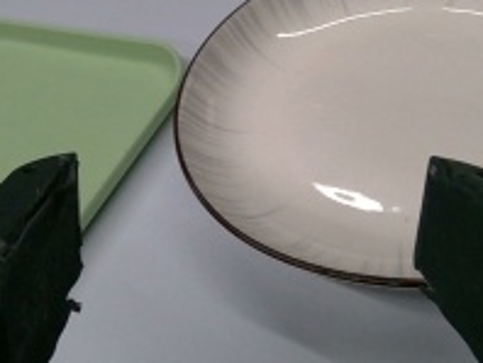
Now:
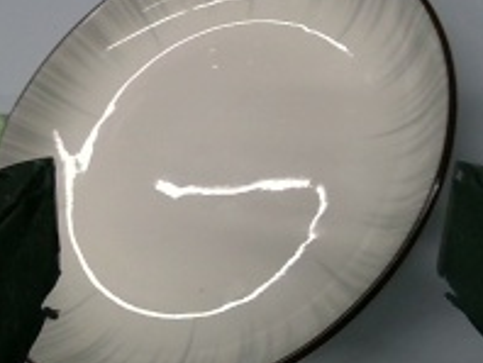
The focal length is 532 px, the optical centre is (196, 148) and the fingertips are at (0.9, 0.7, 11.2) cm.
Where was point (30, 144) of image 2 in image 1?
[218, 73]
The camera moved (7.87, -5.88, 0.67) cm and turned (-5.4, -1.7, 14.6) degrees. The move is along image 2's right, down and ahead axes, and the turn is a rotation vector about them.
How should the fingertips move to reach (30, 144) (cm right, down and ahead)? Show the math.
In image 1: (218, 73)
Lens distortion: small
With the camera's turn undone = (218, 73) rotated by (5.4, 1.7, -14.6) degrees = (208, 16)
Parallax in x = 208 - 30 = 178 px
Pixels from centre = 208 - 196 = 12 px
Depth = (focal length * move right - pixels from centre * move ahead) / parallax = (532 * 7.87 - 12 * 0.67) / 178 = (4186.84 - 8.04) / 178 = 4178.8 / 178 = 23.5 cm
Right of the camera = (x - centre x) * depth / focal length = (30 - 196) * 23.5 / 532 = -7.3 cm
Down from the camera = (y - centre y) * depth / focal length = (144 - 148) * 23.5 / 532 = -0.2 cm
From the fingertips = (right, down, depth) - fingertips = (-7.3, -0.2, 23.5) - (0.9, 0.7, 11.2) = (-8.2, -0.9, 12.3) cm
Between the fingers? no
